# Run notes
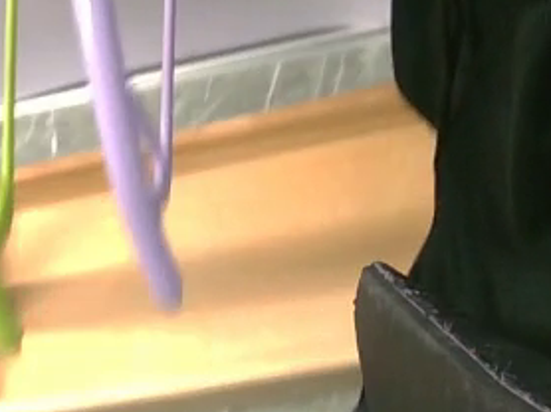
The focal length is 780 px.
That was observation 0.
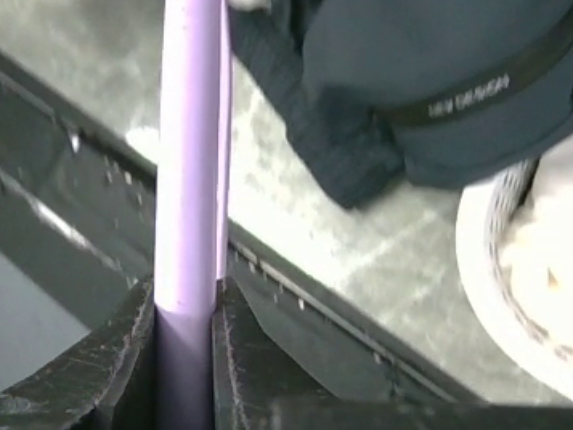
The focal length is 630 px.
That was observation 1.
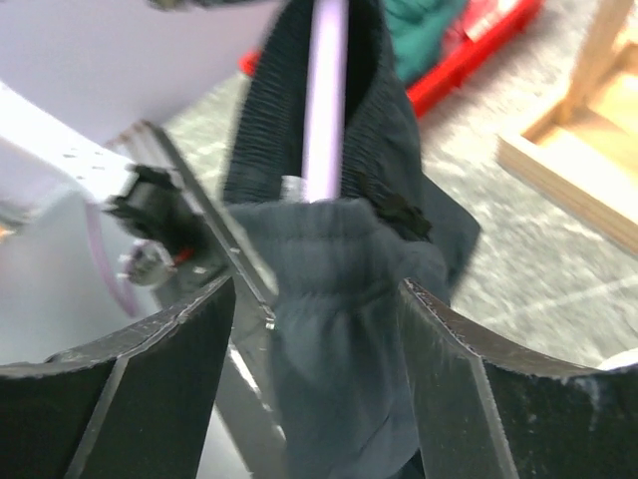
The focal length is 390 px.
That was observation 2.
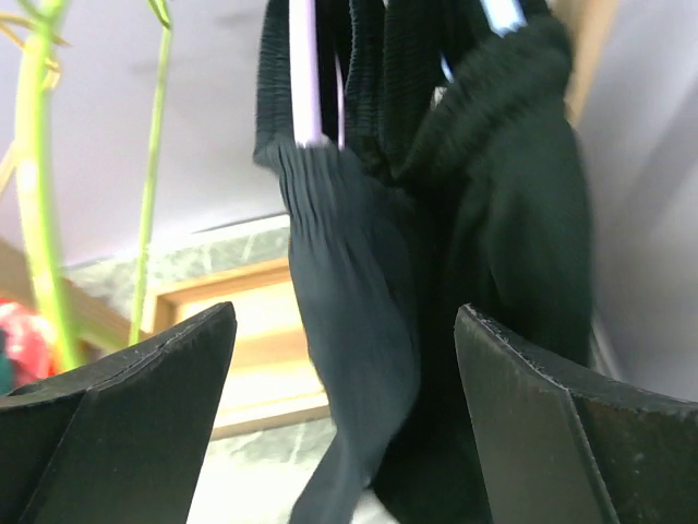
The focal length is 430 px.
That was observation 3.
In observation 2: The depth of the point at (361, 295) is 0.178m.
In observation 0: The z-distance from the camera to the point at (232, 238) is 0.668m.
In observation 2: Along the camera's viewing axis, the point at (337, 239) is 0.168m out.
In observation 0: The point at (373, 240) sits 0.642m from the camera.
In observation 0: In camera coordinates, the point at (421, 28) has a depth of 0.606m.
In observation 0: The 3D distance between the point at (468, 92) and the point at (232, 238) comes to 0.257m.
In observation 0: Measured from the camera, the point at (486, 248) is 0.501m away.
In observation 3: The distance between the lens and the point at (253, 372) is 0.626m.
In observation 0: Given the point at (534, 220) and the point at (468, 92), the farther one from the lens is the point at (468, 92).
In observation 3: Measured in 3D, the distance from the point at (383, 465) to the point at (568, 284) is 0.357m.
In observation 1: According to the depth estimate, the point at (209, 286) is 0.115m from the camera.
